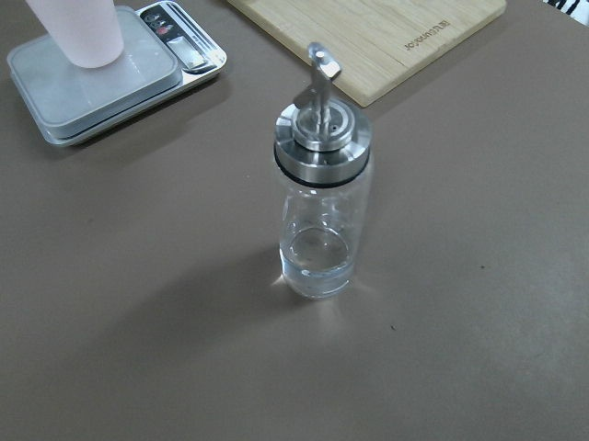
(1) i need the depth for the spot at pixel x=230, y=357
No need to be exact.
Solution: ~13 inches.
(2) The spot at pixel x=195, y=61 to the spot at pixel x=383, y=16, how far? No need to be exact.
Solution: ~9 inches.
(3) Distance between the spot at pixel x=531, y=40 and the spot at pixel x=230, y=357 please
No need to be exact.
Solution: ~19 inches.
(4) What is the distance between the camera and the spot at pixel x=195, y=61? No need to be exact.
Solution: ~18 inches.
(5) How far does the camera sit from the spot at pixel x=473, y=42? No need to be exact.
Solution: ~19 inches.
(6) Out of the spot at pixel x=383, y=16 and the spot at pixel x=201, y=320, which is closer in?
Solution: The spot at pixel x=201, y=320.
